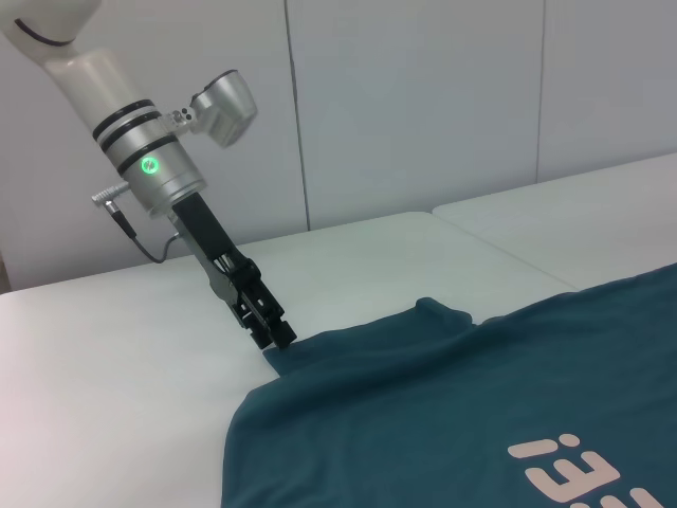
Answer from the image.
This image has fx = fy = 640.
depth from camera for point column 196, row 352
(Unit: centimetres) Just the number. 61.2
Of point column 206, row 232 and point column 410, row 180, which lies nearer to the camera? point column 206, row 232
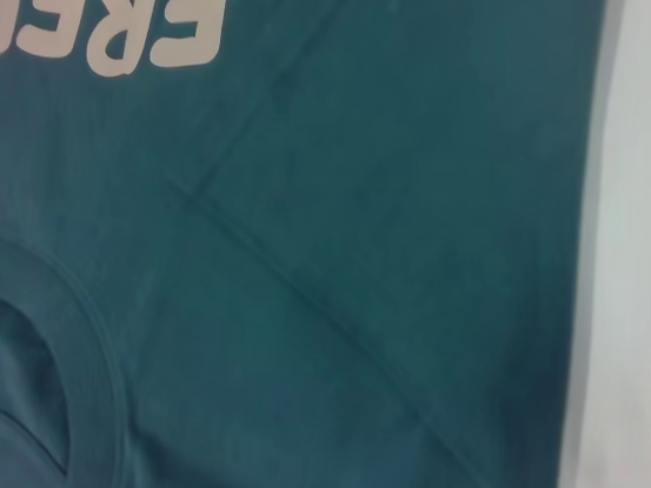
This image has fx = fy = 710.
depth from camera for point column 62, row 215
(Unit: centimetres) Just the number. 31.9
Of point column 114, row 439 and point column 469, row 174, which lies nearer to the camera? point column 469, row 174
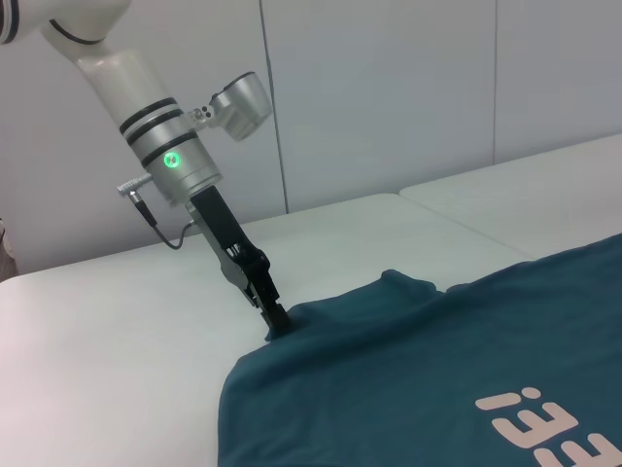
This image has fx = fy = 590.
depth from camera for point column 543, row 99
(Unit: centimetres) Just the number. 103.5
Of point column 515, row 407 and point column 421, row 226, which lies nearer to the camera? point column 515, row 407
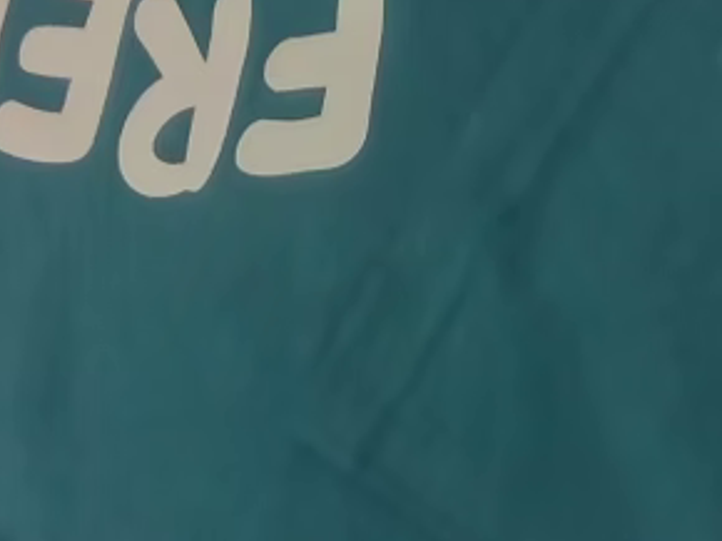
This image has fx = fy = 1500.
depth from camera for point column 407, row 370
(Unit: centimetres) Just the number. 30.1
